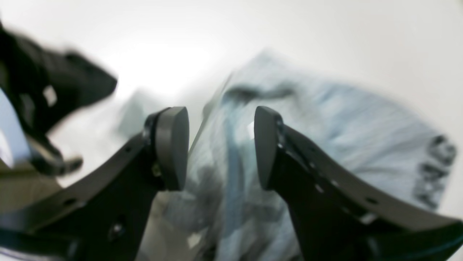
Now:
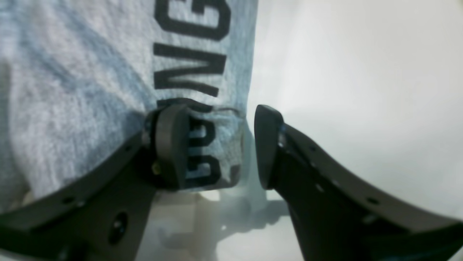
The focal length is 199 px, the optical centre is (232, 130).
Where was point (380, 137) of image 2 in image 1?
out of view
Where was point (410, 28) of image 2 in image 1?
out of view
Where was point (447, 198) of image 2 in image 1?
out of view
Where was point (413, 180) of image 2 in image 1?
out of view
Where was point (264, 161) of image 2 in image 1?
on the gripper
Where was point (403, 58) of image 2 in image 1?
out of view
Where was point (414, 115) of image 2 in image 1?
out of view
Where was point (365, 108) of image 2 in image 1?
out of view
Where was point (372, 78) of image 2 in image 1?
out of view
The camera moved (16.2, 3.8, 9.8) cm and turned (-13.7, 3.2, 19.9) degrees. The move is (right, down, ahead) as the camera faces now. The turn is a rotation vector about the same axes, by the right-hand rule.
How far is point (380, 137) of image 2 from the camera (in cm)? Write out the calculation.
Same point in image 1: out of view, so can't triangulate
Depth by eye ≈ 13.2 cm
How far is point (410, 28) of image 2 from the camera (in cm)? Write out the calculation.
Same point in image 1: out of view, so can't triangulate
Depth by eye ≈ 11.8 cm
